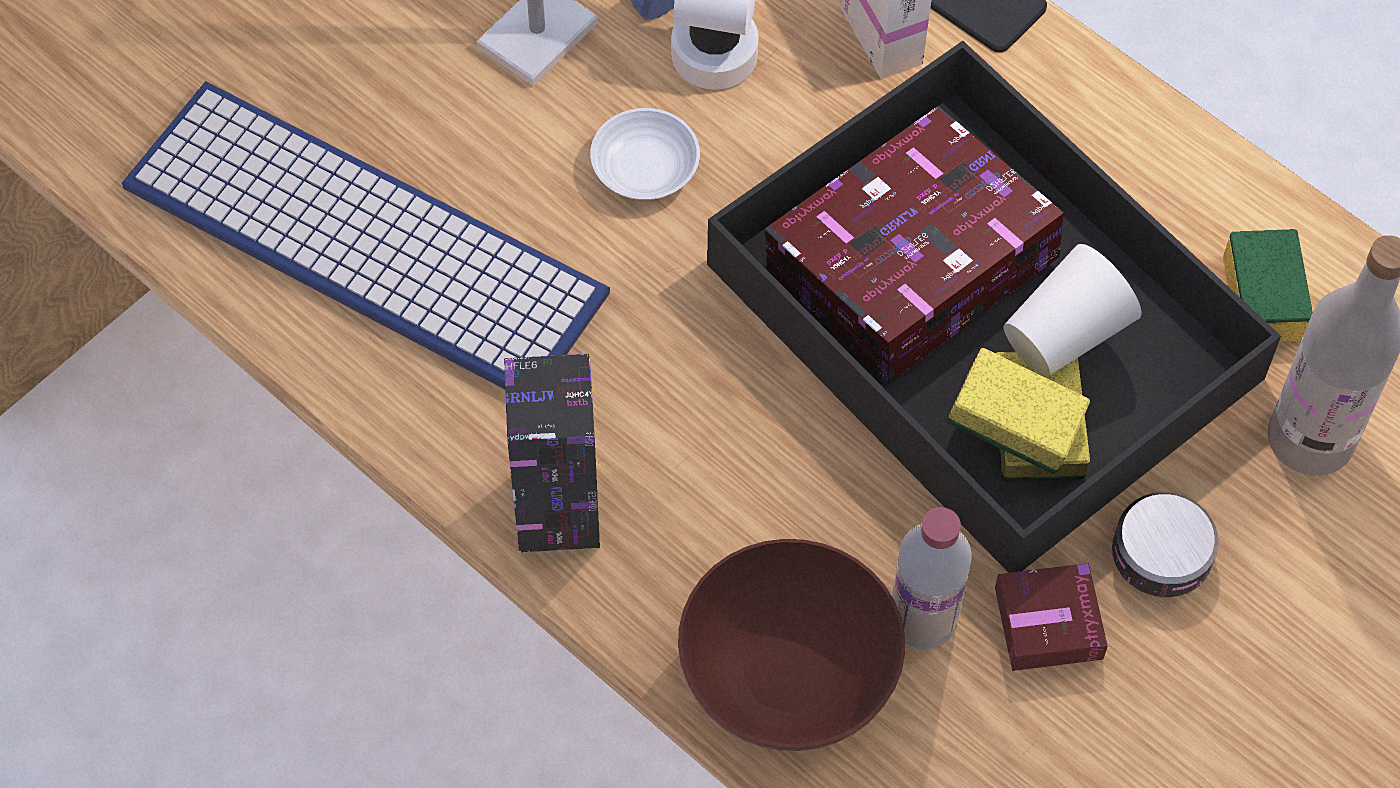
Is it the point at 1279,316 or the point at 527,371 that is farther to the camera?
the point at 1279,316

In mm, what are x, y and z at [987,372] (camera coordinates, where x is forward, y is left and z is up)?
(2346, -241, 18)

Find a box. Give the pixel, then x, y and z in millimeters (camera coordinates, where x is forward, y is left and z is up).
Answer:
(552,452), at (2197, 116, -46)

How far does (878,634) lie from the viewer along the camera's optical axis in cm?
228.4

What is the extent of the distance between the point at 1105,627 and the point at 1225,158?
490 millimetres

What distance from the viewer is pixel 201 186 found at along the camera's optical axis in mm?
2508

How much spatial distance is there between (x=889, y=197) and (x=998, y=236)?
4.05 inches

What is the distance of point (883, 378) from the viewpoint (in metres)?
2.411

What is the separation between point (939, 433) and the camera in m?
2.406

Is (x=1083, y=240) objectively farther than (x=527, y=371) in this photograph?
Yes

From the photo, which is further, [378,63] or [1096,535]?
[378,63]

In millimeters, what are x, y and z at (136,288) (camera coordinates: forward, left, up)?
(3450, 696, 130)

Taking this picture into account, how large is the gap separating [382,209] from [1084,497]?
2.218 ft

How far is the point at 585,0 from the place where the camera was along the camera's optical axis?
2.630m

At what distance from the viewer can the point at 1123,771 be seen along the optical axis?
7.417 feet

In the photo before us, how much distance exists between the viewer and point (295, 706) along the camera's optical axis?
3210 mm

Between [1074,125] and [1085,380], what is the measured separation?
0.270m

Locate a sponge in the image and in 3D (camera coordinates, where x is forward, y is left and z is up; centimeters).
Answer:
[1018,411], at (233.2, -26.6, -1.5)

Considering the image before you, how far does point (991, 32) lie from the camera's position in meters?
2.607
